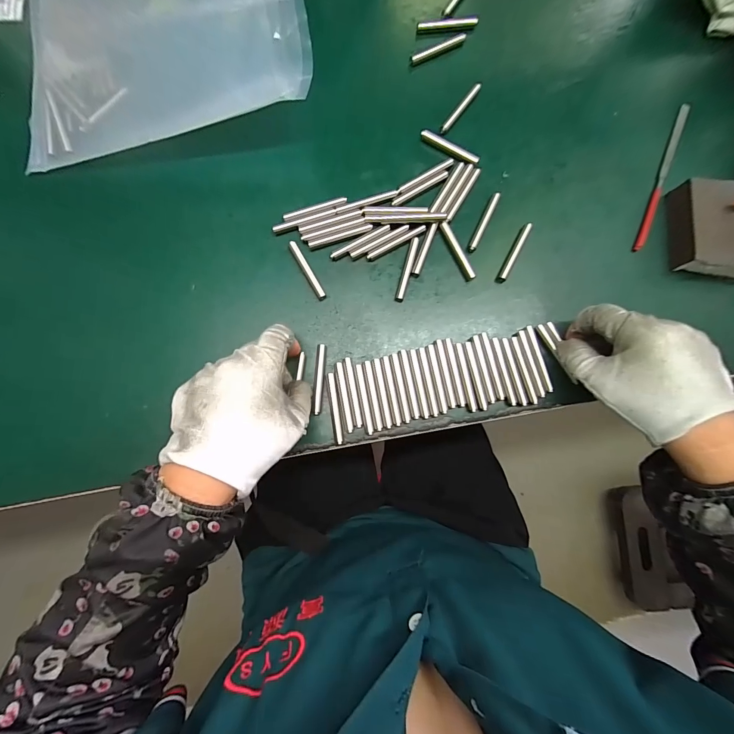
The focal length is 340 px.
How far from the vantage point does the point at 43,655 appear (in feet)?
0.623

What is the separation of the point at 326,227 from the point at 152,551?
0.868ft

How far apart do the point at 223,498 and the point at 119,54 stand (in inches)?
15.87

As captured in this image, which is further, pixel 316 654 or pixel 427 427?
pixel 427 427

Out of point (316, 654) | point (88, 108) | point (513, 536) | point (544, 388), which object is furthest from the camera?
point (513, 536)

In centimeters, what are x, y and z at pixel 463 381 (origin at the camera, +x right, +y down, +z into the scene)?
(8.0, 1.2, 28.7)

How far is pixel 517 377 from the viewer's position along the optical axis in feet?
0.947

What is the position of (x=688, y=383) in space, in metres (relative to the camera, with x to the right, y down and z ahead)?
(0.199, 0.010, 0.213)

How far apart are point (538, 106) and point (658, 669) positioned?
17.96 inches

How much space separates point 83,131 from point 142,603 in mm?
394

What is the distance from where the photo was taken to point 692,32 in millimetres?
353

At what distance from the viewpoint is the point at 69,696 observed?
187 mm

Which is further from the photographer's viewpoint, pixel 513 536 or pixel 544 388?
pixel 513 536

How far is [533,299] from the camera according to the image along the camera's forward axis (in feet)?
0.991

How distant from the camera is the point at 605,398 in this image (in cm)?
24.1

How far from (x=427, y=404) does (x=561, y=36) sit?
1.296ft

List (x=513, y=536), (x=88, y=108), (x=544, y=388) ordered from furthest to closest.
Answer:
(x=513, y=536) > (x=88, y=108) > (x=544, y=388)

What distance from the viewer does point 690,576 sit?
0.851 ft

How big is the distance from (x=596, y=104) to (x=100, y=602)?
558 millimetres

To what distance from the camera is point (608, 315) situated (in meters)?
0.250

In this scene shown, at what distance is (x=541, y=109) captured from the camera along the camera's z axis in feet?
1.095

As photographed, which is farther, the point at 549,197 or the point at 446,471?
the point at 446,471

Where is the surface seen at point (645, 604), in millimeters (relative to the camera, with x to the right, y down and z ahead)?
(731, 625, 901)
